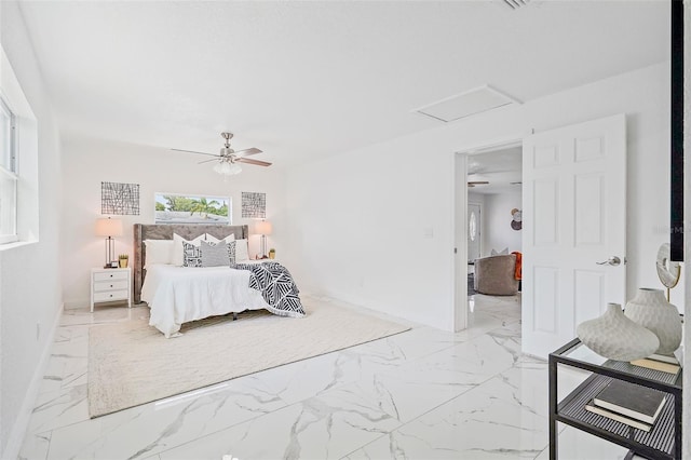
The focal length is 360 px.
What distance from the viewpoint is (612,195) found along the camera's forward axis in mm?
2734

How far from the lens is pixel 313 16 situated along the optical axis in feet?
6.66

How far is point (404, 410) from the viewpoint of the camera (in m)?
2.24

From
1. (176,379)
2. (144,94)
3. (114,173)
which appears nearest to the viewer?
(176,379)

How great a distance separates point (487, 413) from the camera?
2.22 m

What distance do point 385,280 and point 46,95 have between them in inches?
162

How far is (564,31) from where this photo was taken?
2172 mm

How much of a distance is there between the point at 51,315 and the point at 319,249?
367 centimetres

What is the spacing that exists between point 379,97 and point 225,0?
5.49 ft

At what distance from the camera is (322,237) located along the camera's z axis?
6.12 metres

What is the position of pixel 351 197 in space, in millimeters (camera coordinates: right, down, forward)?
(91, -507, 5477)

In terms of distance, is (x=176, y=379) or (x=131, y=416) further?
(x=176, y=379)

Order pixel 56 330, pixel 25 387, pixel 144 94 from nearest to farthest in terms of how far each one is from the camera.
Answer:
pixel 25 387 < pixel 144 94 < pixel 56 330

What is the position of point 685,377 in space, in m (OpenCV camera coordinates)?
(0.57, 0.25, 0.60)

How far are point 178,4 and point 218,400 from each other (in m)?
2.40

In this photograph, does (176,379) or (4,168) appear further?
(176,379)

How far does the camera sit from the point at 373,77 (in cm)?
283

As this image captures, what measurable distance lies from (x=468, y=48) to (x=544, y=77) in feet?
2.79

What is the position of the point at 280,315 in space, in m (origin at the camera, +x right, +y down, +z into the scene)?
(-0.85, 1.12, 4.62)

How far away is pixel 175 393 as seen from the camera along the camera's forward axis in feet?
8.02

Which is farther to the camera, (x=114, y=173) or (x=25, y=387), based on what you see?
(x=114, y=173)

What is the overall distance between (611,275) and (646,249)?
11.5 inches

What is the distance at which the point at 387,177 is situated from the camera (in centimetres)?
486
